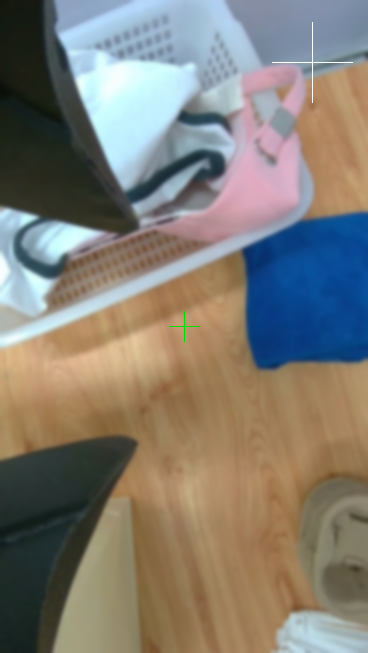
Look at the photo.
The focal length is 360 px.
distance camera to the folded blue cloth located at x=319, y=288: 39.6 cm
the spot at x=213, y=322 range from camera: 42.8 cm
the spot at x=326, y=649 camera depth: 37.9 cm
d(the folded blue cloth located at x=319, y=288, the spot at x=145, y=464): 27.7 cm
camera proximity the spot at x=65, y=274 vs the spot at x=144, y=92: The spot at x=144, y=92
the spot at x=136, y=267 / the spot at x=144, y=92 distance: 17.7 cm
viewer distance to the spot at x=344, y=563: 34.7 cm
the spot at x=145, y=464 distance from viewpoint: 41.1 cm
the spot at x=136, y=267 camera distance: 43.0 cm
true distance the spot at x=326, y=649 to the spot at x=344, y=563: 12.0 cm
